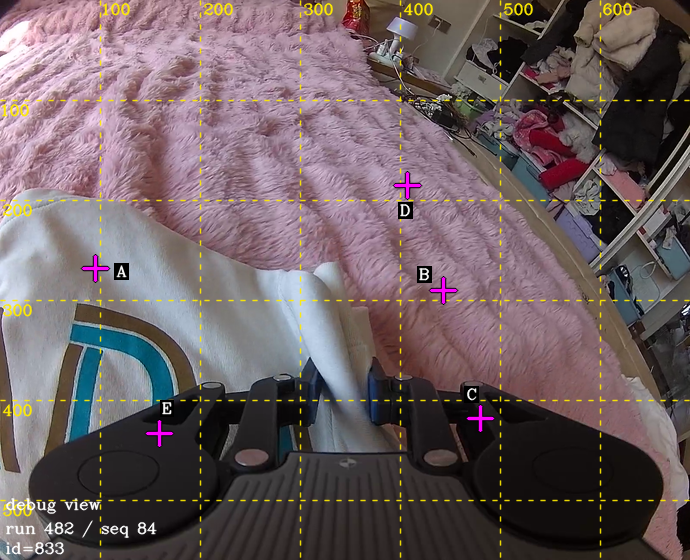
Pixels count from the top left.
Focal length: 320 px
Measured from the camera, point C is 7.2 cm away.
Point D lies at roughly 35.1 cm from the camera.
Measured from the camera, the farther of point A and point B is point B.
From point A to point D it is 31.8 cm.
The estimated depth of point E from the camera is 6.0 cm.
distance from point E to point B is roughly 22.4 cm
